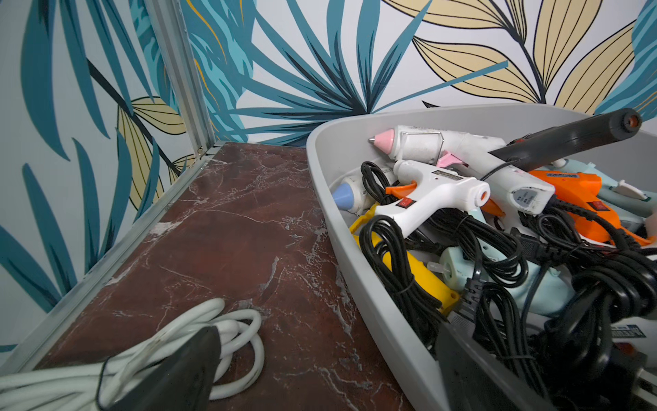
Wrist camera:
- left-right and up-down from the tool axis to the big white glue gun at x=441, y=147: right: 0.138 m; up: 0.019 m
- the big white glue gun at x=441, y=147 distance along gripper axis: 0.216 m
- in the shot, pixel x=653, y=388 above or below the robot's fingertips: below
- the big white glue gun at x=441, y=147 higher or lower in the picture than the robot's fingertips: higher
